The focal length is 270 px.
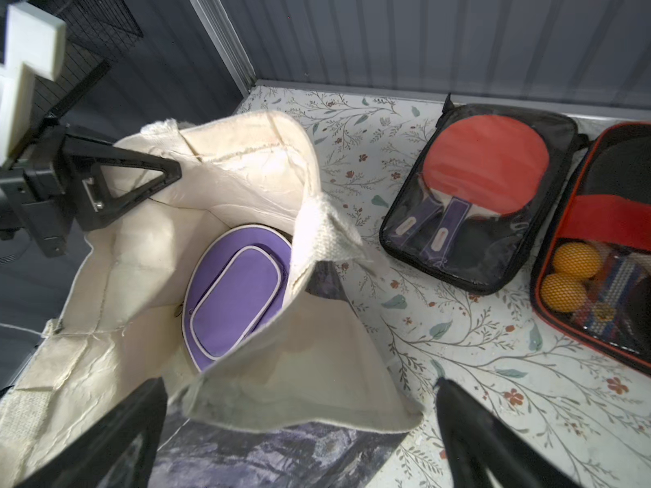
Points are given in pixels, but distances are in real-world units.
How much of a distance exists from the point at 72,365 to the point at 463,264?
0.425m

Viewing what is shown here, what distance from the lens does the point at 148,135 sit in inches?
8.39

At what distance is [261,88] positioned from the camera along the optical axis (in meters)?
0.736

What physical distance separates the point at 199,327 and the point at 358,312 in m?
0.214

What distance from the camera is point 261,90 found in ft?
2.392

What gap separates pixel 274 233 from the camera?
0.330 metres

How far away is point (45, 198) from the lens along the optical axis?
0.553ft

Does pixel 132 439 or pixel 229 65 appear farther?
pixel 229 65

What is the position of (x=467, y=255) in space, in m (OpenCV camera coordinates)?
(0.178, 0.013, 0.363)

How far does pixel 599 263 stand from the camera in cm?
31.4

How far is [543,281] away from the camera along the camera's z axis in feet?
1.072

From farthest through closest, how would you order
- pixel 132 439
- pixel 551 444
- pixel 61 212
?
1. pixel 551 444
2. pixel 61 212
3. pixel 132 439

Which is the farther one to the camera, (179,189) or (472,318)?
(472,318)

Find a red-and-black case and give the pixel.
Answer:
[634, 236]

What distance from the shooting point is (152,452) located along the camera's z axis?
8.0 cm

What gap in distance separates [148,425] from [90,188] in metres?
0.203

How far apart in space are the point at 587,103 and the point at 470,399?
21.29 inches

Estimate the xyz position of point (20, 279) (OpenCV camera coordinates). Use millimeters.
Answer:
(-594, 65, 485)
